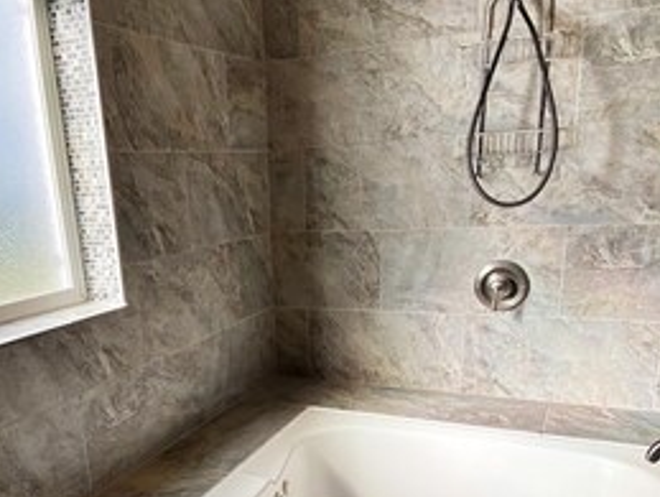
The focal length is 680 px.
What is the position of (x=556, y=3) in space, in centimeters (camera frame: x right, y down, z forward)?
(61, -65, 220)

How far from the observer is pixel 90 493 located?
1.62 m

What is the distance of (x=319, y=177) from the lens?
8.11 feet

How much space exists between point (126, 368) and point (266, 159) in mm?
1015

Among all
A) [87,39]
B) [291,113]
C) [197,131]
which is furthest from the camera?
[291,113]

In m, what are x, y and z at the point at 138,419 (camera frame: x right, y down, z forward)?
(-0.55, 0.49, 1.82)

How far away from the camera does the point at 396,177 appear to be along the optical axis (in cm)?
239

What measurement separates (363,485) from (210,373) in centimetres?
61

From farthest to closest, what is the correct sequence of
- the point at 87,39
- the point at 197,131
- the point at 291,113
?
the point at 291,113 > the point at 197,131 > the point at 87,39

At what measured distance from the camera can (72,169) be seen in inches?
69.8

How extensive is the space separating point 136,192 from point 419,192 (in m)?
0.96

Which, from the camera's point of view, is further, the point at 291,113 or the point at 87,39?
the point at 291,113

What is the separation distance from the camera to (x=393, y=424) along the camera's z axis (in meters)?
2.10

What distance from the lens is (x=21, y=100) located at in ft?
5.51

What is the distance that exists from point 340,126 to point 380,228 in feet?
1.20

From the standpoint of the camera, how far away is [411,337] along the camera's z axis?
2431 mm

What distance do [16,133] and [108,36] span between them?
337 millimetres

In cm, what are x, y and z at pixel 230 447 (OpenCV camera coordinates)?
(-30, 60, 194)

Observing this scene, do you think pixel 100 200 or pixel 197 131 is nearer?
pixel 100 200

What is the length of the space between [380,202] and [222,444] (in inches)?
38.8

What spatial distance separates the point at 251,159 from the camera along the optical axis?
2407mm

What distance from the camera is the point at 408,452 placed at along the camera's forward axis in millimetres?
2045

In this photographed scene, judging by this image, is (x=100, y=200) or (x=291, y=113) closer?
(x=100, y=200)
